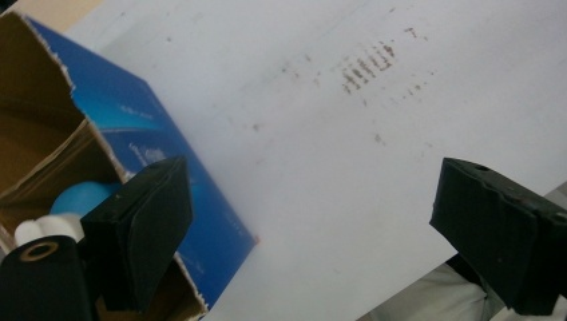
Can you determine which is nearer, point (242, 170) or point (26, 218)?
point (26, 218)

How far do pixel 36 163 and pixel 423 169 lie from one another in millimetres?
393

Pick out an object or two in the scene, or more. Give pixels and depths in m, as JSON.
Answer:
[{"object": "open-topped blue box", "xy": [154, 154], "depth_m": 0.252}]

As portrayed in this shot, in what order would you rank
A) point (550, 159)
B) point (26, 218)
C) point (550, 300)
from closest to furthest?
point (550, 300)
point (26, 218)
point (550, 159)

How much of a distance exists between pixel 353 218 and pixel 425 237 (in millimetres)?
86

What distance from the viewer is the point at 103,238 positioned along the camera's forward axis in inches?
2.40

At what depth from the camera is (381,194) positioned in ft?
1.11

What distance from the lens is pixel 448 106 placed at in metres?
0.33

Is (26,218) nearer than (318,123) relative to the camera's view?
Yes

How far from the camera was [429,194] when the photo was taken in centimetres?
33.6

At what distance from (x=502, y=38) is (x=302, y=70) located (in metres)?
0.23

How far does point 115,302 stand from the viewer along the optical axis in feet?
0.22

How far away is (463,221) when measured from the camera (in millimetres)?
83

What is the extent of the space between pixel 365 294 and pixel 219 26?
0.37 m

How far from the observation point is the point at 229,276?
24.1 cm

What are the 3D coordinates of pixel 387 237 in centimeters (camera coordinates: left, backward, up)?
(-12.1, -34.0, -9.0)

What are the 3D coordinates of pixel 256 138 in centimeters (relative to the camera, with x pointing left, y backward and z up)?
(3.3, -35.1, 2.7)

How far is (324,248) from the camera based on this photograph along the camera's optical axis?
345 millimetres
